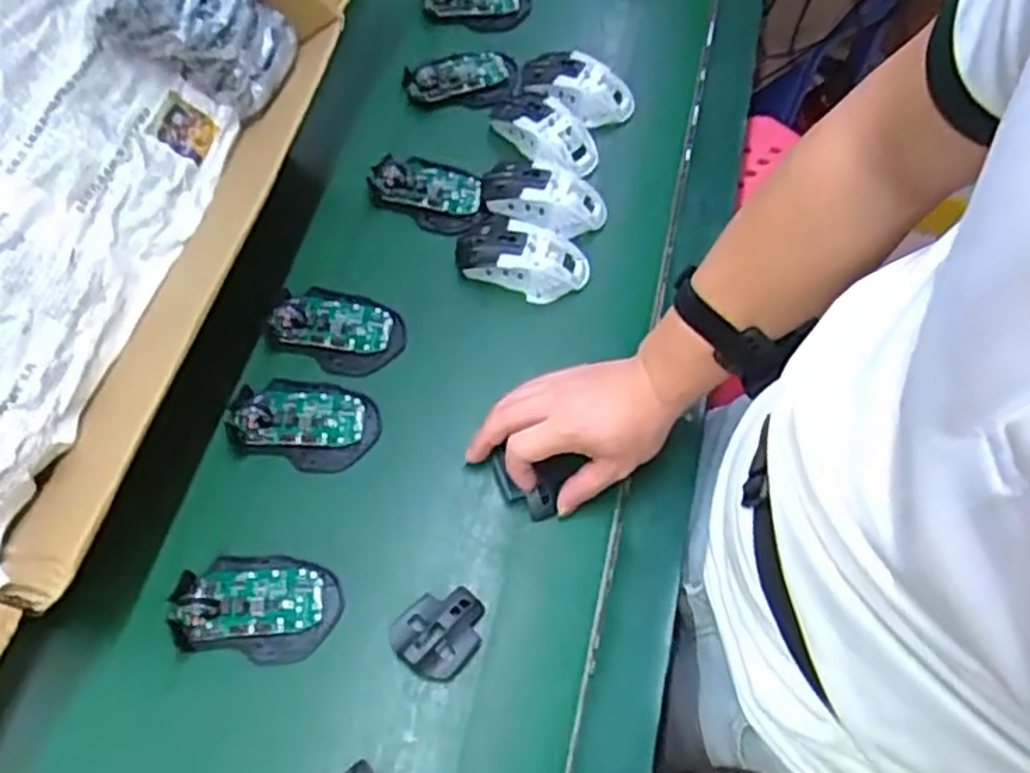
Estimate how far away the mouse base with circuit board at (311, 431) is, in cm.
64.6
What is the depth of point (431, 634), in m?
0.570
